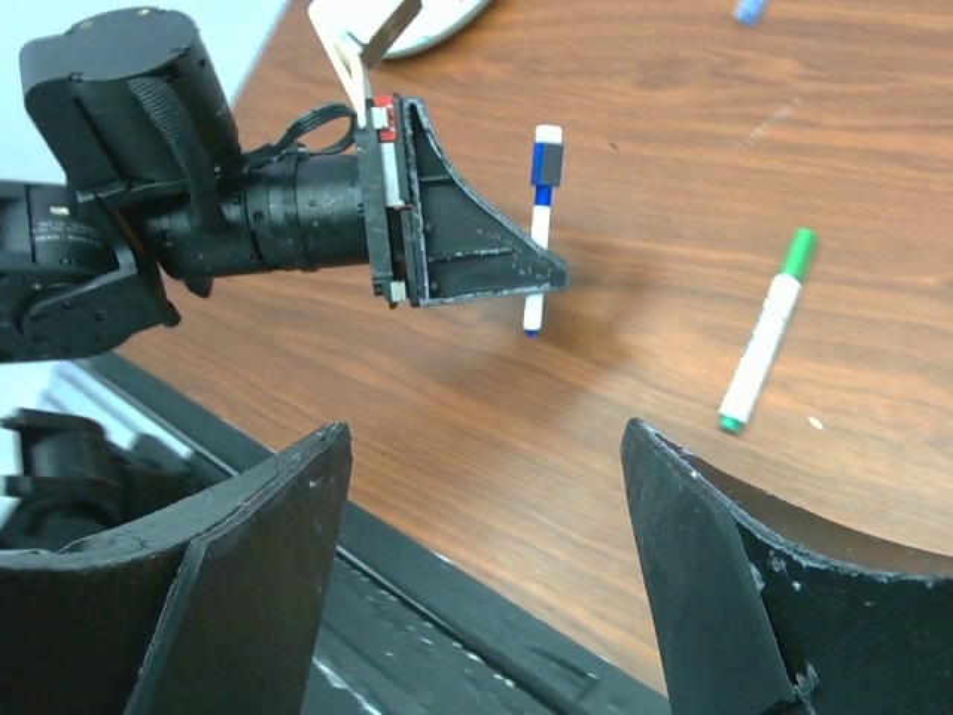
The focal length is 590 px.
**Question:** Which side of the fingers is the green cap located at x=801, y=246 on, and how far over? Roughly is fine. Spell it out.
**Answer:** right eighteen centimetres

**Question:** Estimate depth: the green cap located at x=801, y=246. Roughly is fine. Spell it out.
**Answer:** thirty-three centimetres

